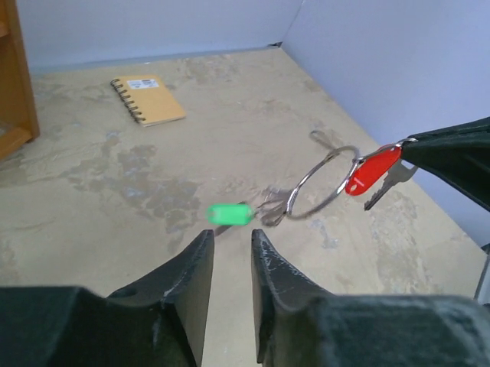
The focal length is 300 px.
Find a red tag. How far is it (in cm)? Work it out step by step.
Pixel: (375, 167)
Opposite edges: (348, 193), (395, 147)
Span in pixels = √((395 - 348)² + (193 - 147)²) = 66 px
True span ≈ 4.6 cm
Distance from the camera = focal length × true span / span in pixels = 300 × 4.6 / 66 = 20.9 cm
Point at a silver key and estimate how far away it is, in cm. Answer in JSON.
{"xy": [399, 173], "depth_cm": 21.8}
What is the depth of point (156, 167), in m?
0.43
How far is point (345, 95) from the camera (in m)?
0.78
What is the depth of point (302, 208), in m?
0.50
